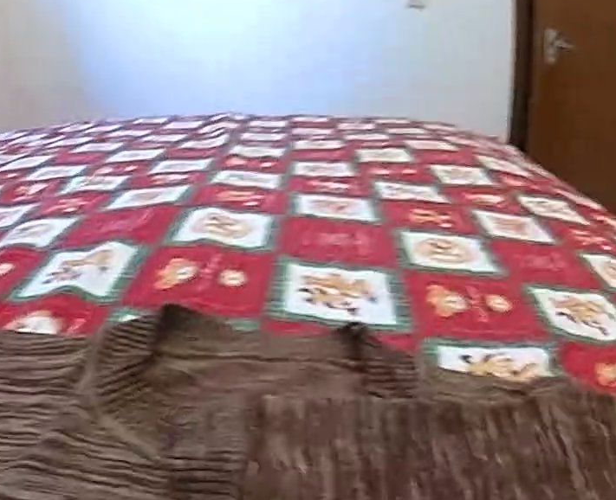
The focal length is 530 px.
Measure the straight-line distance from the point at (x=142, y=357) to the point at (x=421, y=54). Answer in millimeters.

The distance is about 1577 mm.

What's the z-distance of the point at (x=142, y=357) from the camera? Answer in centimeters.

I'd estimate 23.4 cm.

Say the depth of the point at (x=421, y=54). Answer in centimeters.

159.2 cm, roughly.

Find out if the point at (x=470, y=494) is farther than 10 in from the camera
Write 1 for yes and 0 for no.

0

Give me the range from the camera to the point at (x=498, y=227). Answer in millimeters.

Approximately 459 mm.

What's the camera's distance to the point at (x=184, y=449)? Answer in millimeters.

Looks like 188 mm.

